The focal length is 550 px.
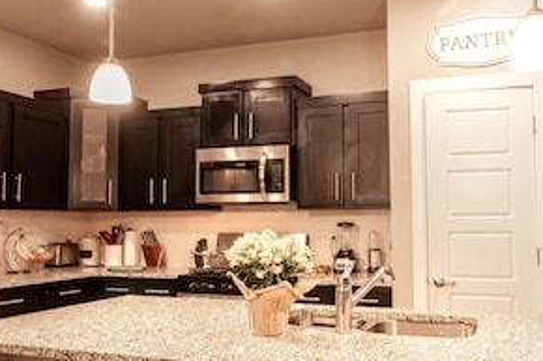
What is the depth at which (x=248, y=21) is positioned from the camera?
14.2 ft

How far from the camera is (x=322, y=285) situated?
3903mm

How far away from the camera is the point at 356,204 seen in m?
4.10

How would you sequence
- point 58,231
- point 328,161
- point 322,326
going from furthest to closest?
point 58,231 > point 328,161 > point 322,326

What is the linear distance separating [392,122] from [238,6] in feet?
4.67

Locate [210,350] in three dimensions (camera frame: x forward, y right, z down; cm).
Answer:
(154, -17, 48)

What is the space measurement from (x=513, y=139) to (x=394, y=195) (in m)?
0.80

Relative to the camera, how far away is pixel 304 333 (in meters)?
1.79

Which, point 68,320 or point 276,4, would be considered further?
point 276,4

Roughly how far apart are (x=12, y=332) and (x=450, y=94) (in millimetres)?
2707

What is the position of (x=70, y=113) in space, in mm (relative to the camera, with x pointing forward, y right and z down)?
(4603, -1624, -543)

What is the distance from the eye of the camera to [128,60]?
5.38 metres

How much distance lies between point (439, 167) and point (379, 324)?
5.24 ft

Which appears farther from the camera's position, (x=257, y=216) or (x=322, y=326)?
(x=257, y=216)

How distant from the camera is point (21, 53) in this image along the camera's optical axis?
15.6 ft

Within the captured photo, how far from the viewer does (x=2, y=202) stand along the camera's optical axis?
406 cm

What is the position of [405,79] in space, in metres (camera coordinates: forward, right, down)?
(3.52, 0.87, -0.65)

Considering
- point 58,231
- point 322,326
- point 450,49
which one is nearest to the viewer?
point 322,326

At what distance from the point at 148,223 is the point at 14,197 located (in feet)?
4.21

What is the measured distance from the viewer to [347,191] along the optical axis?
4.15 meters

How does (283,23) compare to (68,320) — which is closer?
(68,320)

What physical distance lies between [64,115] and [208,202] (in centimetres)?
138

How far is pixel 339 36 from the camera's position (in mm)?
4594
